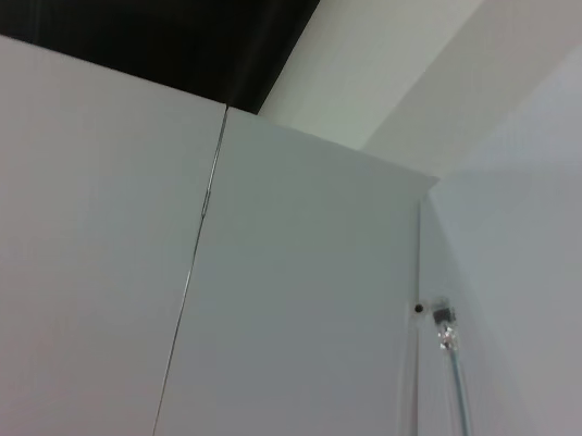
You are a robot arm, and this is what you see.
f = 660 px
Input: Is the point at x=168, y=128 more distant from the camera than 1.7 m? Write 1 for yes and 0 for no.
Output: 0
Input: Give an estimate of the distance between the point at x=114, y=406 and the point at x=249, y=70. I need it in meters. Digits only.
Output: 2.62
Input: Guess how far the point at x=245, y=37 is from the lens. I need it in meters. Digits only.
Output: 3.28
Input: Give me the range from the camera to the point at x=249, y=70. I need it in meters. Digits only.
Output: 3.23
Input: Need depth of the point at x=87, y=24 from the camera. I need it in meters. Digits only.
Output: 3.55
Input: how about the point at x=187, y=314, is it farther than 0.36 m from the camera
Write 1 for yes and 0 for no.
Output: 1
Input: Between the point at x=114, y=406 and the point at x=282, y=110, which is nearer the lens?
Output: point at x=114, y=406
